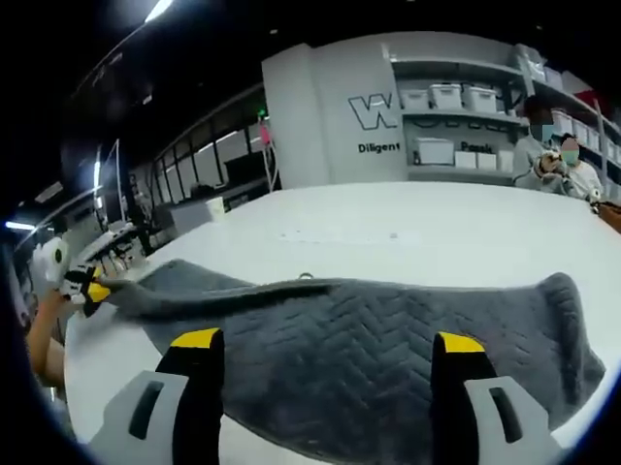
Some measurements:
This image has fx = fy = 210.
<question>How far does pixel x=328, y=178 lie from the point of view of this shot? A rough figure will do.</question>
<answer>255 cm</answer>
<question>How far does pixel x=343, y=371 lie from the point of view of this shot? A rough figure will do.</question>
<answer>13 cm</answer>
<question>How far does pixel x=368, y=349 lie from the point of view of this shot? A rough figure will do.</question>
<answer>15 cm</answer>
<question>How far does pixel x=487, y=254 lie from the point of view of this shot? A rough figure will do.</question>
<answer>25 cm</answer>
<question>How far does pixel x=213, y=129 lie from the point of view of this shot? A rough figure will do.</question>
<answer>332 cm</answer>
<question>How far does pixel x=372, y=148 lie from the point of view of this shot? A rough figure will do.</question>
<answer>228 cm</answer>
